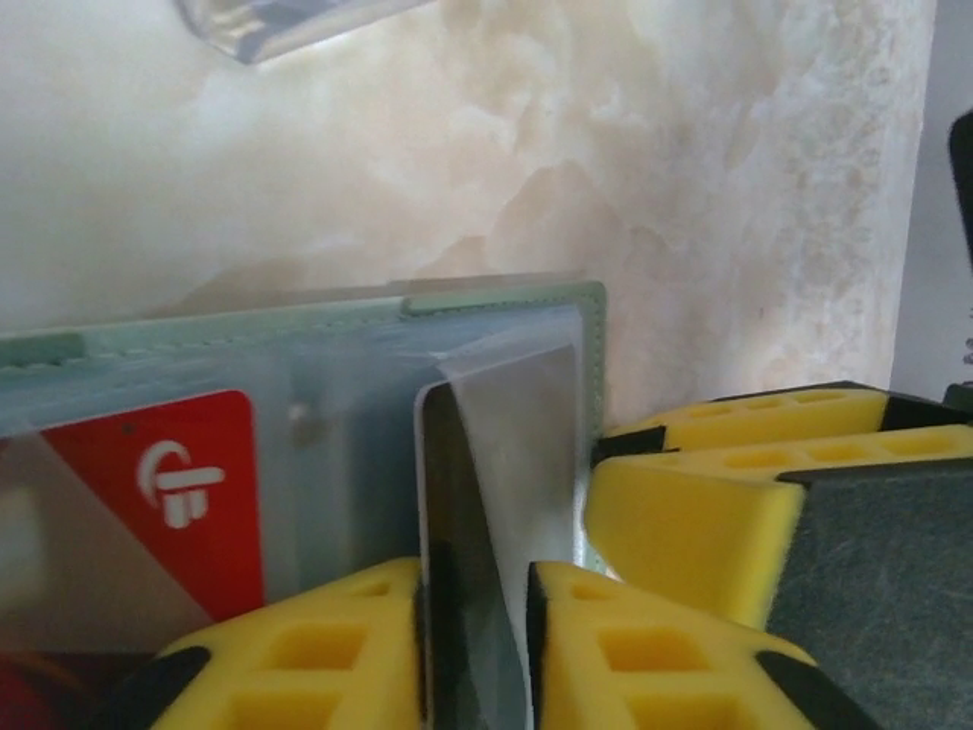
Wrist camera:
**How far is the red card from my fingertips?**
5.0 centimetres

